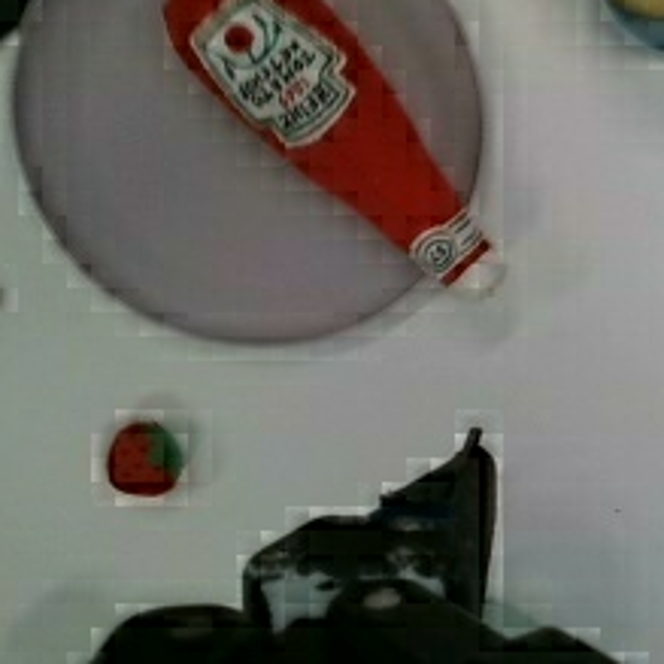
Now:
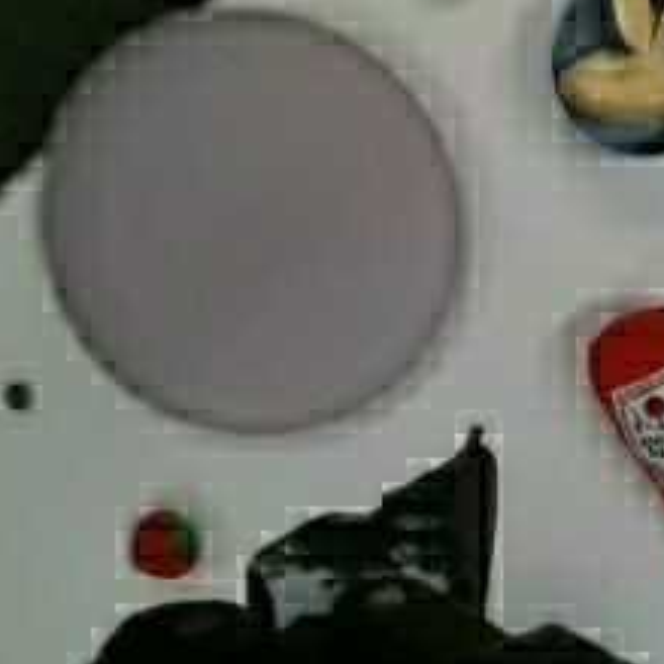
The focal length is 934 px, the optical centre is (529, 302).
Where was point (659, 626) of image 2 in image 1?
out of view
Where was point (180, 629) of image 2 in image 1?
on the gripper
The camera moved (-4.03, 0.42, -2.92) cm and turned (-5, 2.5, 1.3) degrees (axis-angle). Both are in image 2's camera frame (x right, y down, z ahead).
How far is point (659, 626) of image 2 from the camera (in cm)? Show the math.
Same point in image 1: out of view, so can't triangulate
Depth by eye: about 56.0 cm
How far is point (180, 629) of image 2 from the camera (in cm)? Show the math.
Same point in image 1: it moves with the camera, so can't triangulate
Depth by eye: about 9.5 cm
